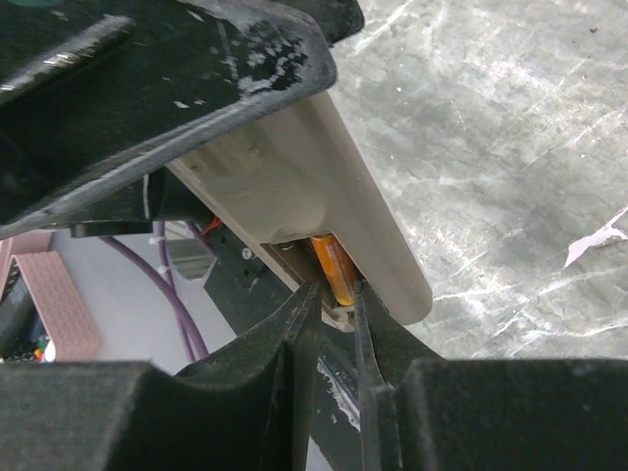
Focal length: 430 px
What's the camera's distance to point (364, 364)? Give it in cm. About 7.9cm.
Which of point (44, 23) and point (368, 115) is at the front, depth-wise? Point (44, 23).
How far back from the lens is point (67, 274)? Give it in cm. About 61.8cm.
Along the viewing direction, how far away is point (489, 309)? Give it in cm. About 24.6cm.
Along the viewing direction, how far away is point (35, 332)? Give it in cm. About 66.4cm.
